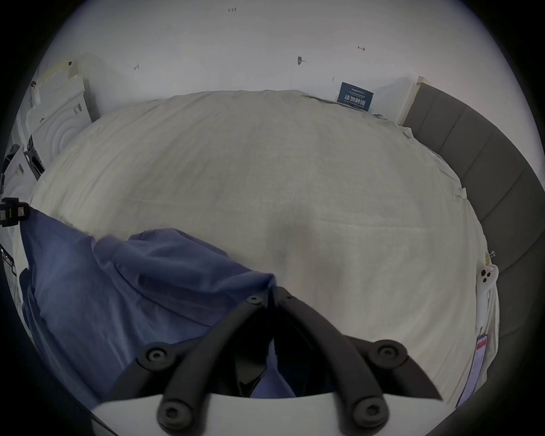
<question>Find the distance between point (306, 268) and the camera. Answer in cm.</question>
<answer>14.8</answer>
<question>In terms of distance from the camera, does point (230, 225) exceed point (183, 110)? Yes or no?</question>
<answer>no</answer>
<question>What distance is point (232, 168) from the camera at in cm?</question>
<answer>21.6</answer>
<question>does point (408, 261) sit closer to the lens than point (159, 282) does
Yes or no?</question>
<answer>no</answer>
<question>What distance separates point (231, 294) from the camera in cm?</question>
<answer>12.5</answer>
<question>Can you estimate how far point (159, 282) is from point (183, 110) in cm?</question>
<answer>50.2</answer>
<question>Distance from point (232, 168) to point (230, 225) in cm?</question>
<answer>9.3</answer>
